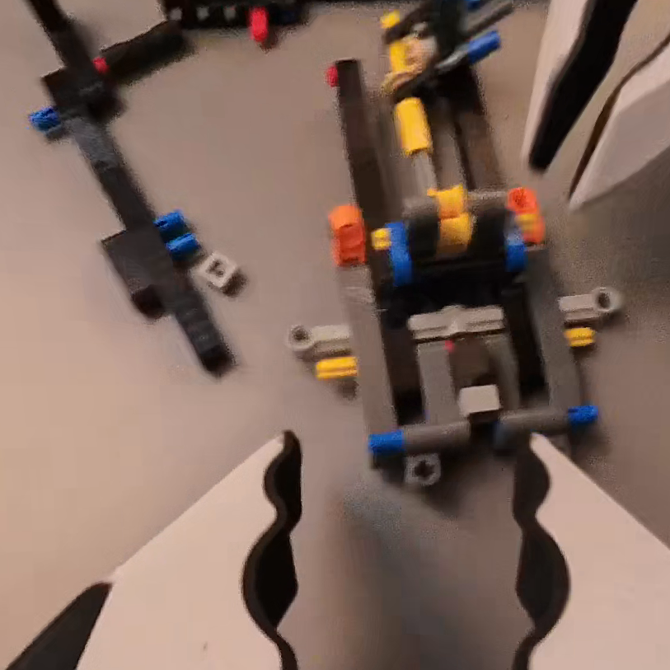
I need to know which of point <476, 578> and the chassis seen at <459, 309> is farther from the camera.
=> The chassis seen at <459, 309> is farther.
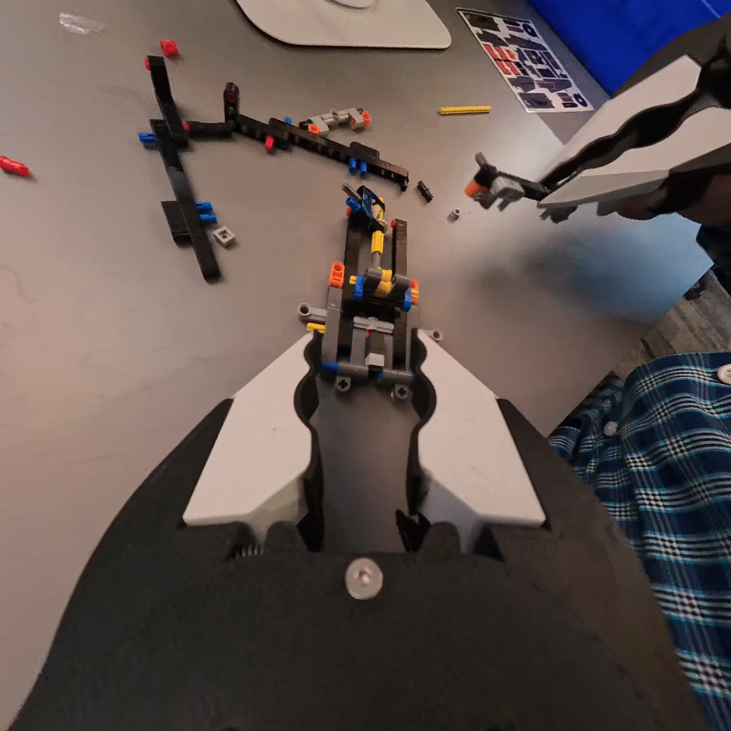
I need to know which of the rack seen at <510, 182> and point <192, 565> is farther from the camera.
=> The rack seen at <510, 182> is farther.
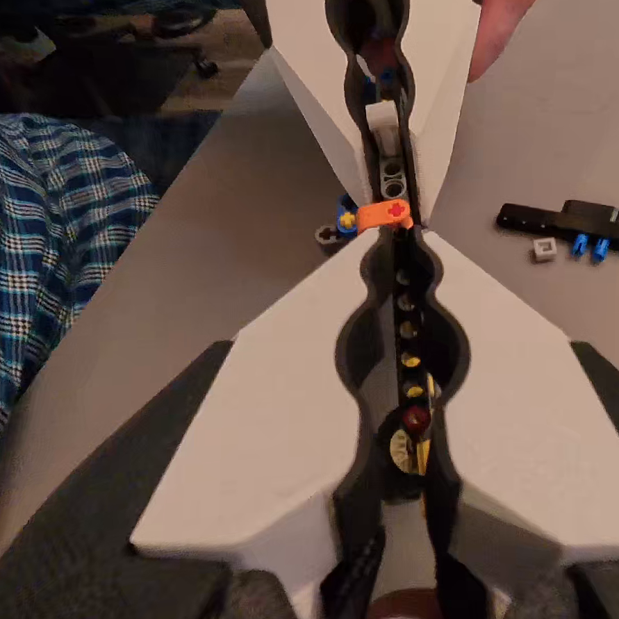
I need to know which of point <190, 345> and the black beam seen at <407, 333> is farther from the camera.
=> Point <190, 345> is farther.
